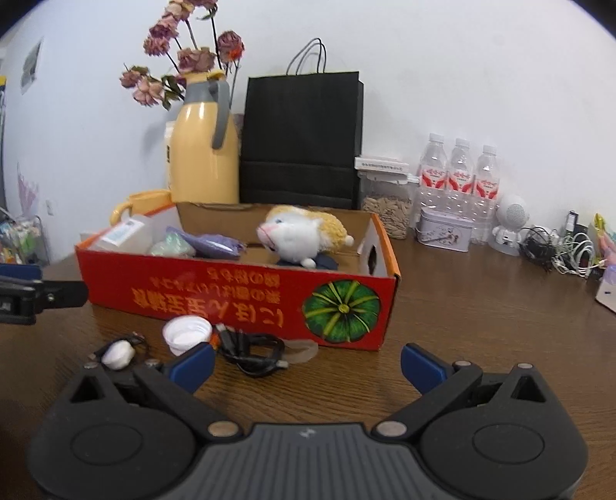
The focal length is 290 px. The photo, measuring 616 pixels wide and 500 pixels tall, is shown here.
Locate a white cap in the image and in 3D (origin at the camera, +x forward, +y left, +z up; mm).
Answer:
(186, 334), at (214, 99, -46)

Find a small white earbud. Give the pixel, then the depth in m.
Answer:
(117,354), 0.183 m

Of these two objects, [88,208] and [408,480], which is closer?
[408,480]

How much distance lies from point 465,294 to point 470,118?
1.440ft

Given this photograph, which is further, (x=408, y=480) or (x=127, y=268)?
(x=127, y=268)

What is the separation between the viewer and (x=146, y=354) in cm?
20.9

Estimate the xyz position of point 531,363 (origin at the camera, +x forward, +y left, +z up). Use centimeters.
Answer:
(21.1, -22.1, -8.5)

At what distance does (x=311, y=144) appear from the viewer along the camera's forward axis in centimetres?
52.7

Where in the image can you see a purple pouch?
(215, 243)

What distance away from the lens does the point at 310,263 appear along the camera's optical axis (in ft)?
0.913

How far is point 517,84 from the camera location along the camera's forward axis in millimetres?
412

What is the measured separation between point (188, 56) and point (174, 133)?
0.174 m

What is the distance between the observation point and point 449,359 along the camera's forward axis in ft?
0.736

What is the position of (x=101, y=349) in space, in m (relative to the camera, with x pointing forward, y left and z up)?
(0.193, 0.179, -0.062)

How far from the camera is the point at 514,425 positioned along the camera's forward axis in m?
0.047

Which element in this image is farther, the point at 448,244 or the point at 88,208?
the point at 88,208

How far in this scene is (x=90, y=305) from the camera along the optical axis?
0.858 ft

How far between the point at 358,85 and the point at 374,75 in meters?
0.142

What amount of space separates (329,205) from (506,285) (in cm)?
36.3

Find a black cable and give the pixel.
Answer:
(251, 349)

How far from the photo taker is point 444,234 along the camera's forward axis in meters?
0.497
